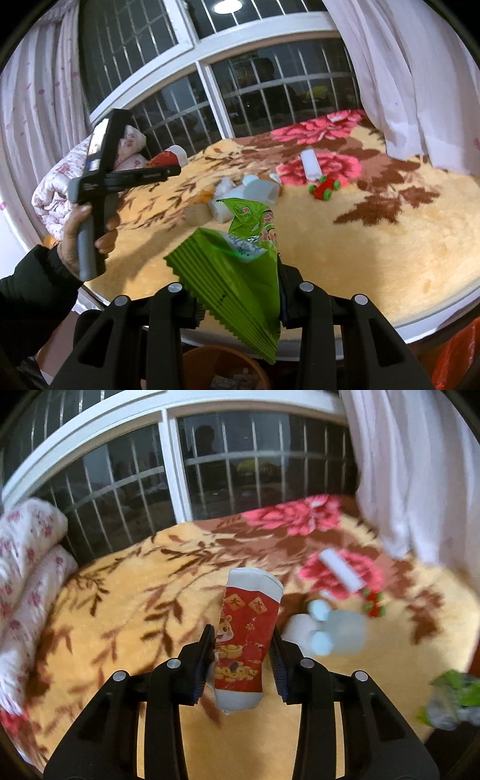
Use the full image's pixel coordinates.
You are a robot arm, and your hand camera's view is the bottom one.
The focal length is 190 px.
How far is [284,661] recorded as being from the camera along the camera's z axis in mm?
81

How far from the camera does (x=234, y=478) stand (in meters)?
0.61

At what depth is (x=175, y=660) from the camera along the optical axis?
0.08 m

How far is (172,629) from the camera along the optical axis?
27.2cm

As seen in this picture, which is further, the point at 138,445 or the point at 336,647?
the point at 138,445

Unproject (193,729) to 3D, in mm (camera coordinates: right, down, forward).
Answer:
(-52, 155, 150)

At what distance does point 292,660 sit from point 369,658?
0.20 m

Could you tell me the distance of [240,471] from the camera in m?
0.60

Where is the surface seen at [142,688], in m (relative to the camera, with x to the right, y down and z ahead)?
(-0.044, 0.046, 0.064)

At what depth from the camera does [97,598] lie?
0.34 metres

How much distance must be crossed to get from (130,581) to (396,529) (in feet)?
2.28

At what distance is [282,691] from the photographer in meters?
0.07

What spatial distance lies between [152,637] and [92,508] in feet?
2.12

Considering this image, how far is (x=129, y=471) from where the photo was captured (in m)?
0.48

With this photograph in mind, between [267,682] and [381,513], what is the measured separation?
0.53m

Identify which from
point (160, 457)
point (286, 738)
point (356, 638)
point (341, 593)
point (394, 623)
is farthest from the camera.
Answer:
point (160, 457)

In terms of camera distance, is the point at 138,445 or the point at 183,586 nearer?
the point at 183,586
